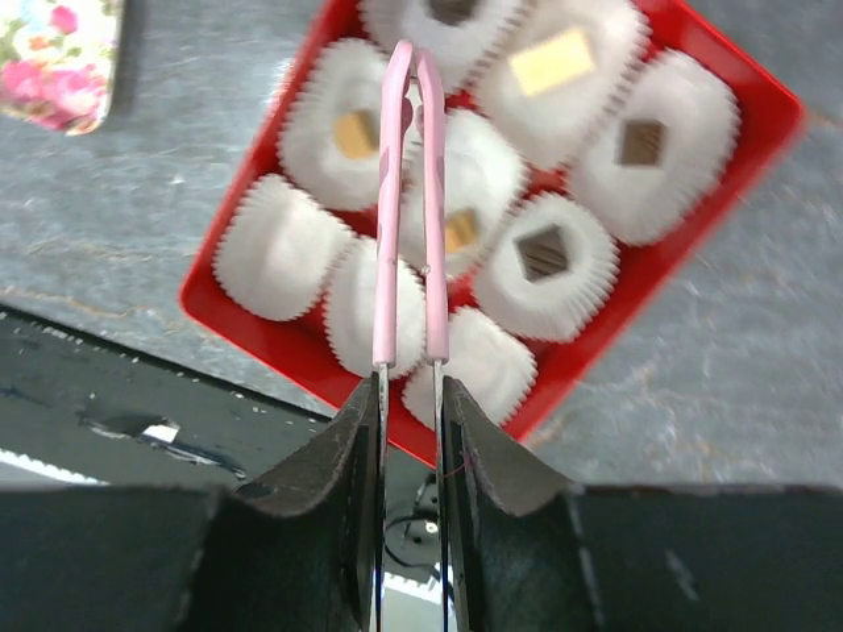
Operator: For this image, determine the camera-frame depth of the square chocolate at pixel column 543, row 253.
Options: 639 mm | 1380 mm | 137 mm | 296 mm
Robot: 296 mm
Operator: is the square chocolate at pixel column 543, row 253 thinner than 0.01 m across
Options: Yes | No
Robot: No
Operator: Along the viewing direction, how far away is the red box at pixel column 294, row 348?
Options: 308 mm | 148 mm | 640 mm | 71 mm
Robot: 308 mm
